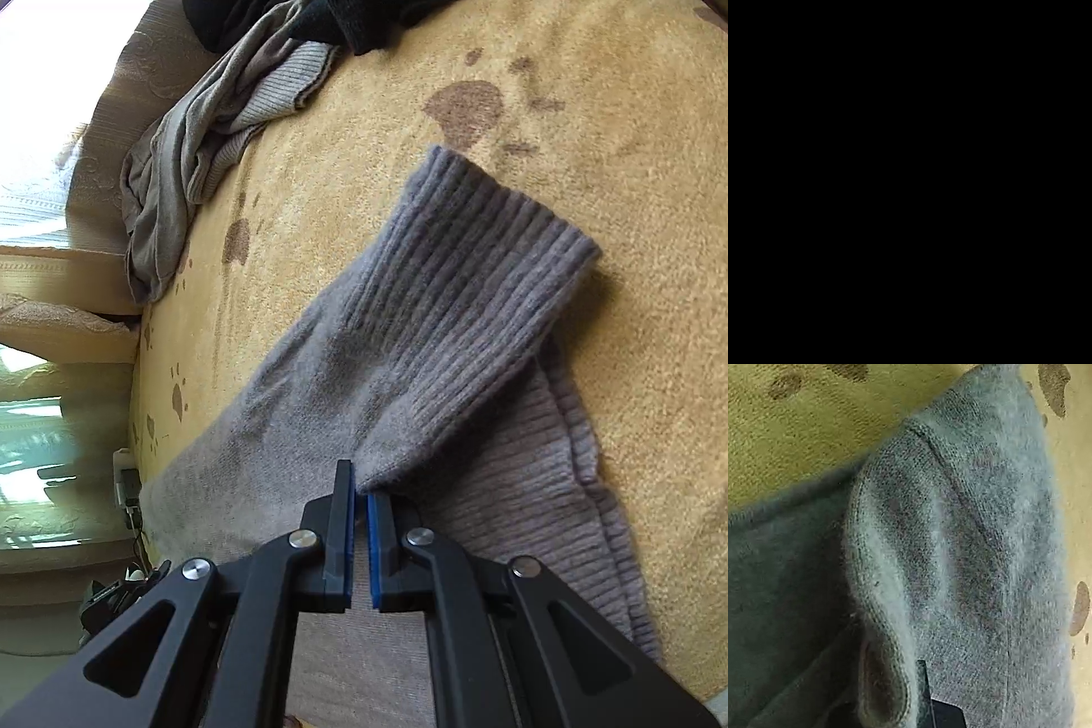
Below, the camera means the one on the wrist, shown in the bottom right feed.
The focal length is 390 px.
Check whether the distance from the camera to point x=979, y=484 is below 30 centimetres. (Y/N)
Y.

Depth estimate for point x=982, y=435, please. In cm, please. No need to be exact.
12

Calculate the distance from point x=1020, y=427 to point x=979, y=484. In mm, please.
35

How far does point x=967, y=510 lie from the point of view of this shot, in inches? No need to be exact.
5

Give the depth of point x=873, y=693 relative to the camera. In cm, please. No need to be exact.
9

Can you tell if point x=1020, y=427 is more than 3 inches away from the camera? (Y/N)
Y.

